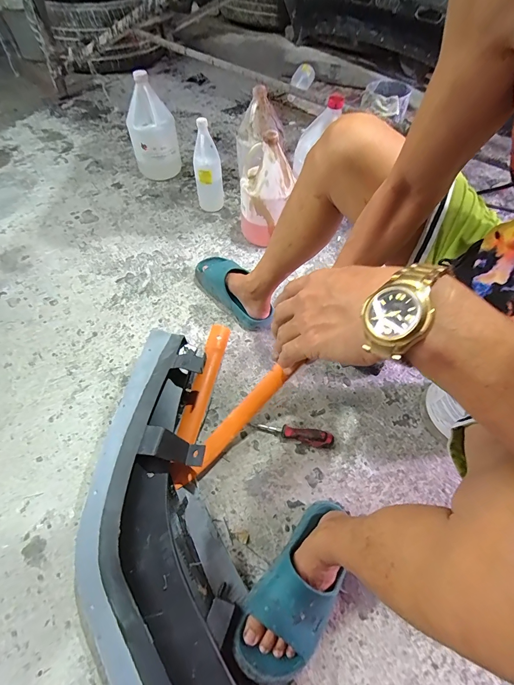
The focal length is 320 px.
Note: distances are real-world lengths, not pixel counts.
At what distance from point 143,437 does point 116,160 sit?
115.6 centimetres

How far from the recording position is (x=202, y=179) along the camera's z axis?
956mm

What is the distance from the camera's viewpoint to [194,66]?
1661mm

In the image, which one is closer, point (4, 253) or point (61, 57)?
point (4, 253)

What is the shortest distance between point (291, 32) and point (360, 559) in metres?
2.650

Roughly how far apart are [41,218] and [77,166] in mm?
304

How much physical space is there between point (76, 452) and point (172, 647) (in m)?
0.383

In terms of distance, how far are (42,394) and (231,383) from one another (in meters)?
0.421

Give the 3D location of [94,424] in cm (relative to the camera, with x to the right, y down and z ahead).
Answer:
(-34.6, 17.5, 68.8)

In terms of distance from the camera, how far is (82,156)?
124.1 cm

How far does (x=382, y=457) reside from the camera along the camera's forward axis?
0.663m

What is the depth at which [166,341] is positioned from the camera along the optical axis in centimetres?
64.7

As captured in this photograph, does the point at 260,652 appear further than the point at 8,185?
No

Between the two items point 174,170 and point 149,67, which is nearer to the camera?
point 174,170

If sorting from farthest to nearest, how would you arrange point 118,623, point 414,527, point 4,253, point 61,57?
point 61,57, point 4,253, point 118,623, point 414,527

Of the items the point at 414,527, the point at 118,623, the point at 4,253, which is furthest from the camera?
the point at 4,253

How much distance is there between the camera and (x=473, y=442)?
1.122 ft

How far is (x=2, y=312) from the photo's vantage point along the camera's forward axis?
0.843 metres

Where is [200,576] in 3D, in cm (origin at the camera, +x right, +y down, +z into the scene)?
(-9.3, 38.2, 52.5)

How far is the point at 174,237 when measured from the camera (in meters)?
1.009

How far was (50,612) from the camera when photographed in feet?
1.709

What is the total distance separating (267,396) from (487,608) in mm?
461

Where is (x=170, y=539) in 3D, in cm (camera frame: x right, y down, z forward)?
(-13.7, 31.3, 51.1)
